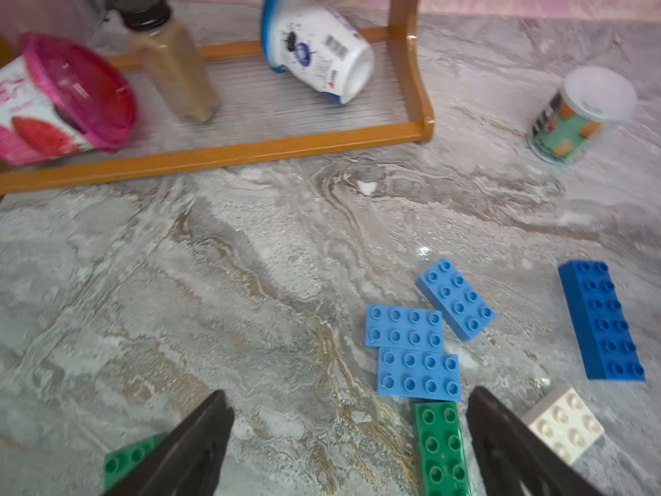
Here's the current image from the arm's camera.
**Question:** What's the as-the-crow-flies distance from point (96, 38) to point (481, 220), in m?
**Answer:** About 0.559 m

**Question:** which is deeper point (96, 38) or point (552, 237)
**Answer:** Point (96, 38)

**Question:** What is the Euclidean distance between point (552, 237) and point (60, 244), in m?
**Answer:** About 0.489 m

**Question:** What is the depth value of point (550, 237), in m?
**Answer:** About 0.274 m

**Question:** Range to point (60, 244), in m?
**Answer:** About 0.286 m

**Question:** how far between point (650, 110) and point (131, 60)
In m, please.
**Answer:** About 0.689 m

